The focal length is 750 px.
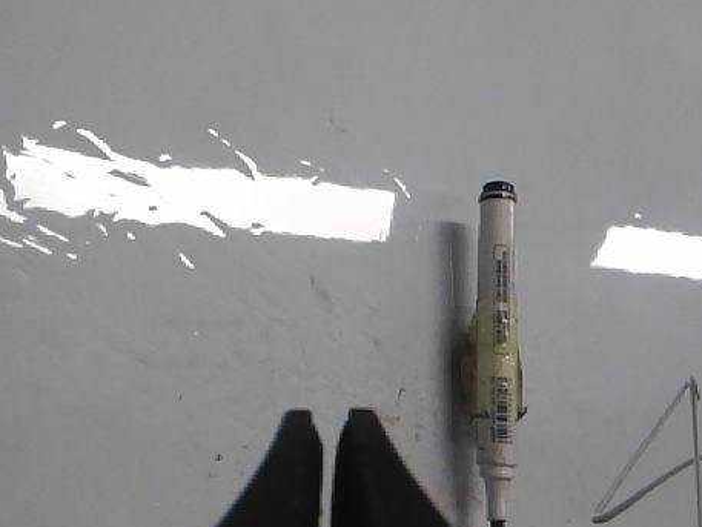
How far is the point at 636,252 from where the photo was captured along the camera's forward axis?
38.2cm

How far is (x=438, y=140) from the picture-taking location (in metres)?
0.34

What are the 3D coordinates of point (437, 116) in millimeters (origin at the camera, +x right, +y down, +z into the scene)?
(39, -67, 343)

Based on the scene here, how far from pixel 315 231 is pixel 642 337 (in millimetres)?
175

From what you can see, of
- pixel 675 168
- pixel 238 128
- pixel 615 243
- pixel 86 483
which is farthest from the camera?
pixel 675 168

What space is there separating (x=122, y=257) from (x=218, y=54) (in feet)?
0.31

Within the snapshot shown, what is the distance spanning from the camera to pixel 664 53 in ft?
1.46

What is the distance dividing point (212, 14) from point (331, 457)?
0.18 metres

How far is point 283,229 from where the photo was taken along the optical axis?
11.30 inches

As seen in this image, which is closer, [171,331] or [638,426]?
[171,331]

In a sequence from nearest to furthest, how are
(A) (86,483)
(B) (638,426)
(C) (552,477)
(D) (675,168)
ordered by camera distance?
(A) (86,483) → (C) (552,477) → (B) (638,426) → (D) (675,168)

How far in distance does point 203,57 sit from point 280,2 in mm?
48

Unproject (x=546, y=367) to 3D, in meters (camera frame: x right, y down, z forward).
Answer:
(0.084, 0.045, 0.331)

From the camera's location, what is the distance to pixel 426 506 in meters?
0.09

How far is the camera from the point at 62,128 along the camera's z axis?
10.12 inches

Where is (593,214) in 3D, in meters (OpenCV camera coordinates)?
(0.119, -0.024, 0.375)

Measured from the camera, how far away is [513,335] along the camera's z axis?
0.29m

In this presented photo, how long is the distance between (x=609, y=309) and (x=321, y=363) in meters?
0.16

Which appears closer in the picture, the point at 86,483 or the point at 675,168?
the point at 86,483

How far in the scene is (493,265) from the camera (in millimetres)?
302

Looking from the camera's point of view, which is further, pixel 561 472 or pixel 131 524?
pixel 561 472

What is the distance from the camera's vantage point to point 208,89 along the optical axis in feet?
0.95
